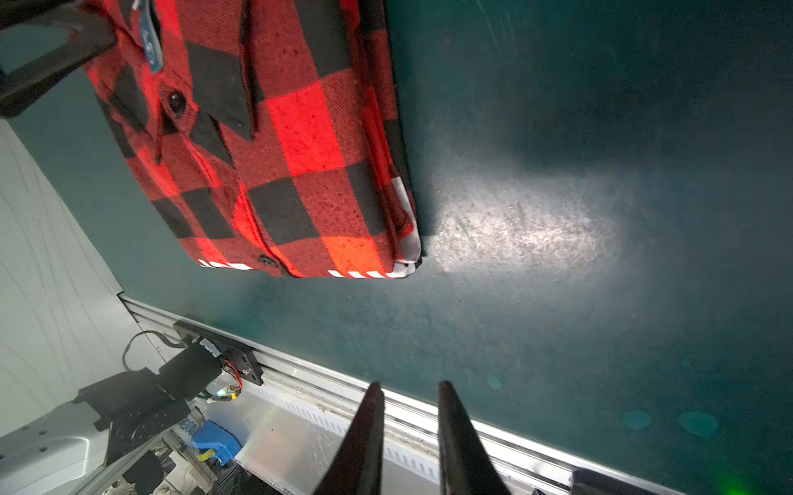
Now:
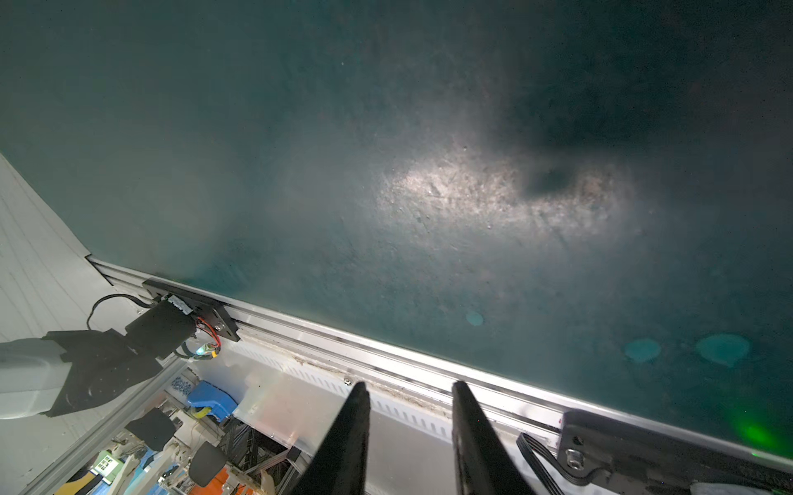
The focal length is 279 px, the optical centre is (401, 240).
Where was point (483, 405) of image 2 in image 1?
[499, 460]
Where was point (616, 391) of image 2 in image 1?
[617, 454]
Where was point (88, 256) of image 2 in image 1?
[120, 294]
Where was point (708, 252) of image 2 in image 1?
[677, 349]
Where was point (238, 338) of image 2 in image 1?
[262, 382]
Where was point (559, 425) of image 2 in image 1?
[569, 483]
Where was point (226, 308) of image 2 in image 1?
[254, 353]
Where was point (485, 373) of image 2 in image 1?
[501, 431]
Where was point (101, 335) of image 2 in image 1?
[138, 376]
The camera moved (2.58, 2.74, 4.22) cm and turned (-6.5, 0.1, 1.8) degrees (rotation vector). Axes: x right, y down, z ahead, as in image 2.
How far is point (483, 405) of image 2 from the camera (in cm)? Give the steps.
In image 1: (499, 460)
Lens distortion: small, but non-square pixels can throw off triangulation
Estimated depth ~ 22.8 cm
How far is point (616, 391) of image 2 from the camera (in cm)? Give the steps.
In image 1: (617, 454)
Lens distortion: small, but non-square pixels can throw off triangulation
Estimated depth ~ 16.1 cm
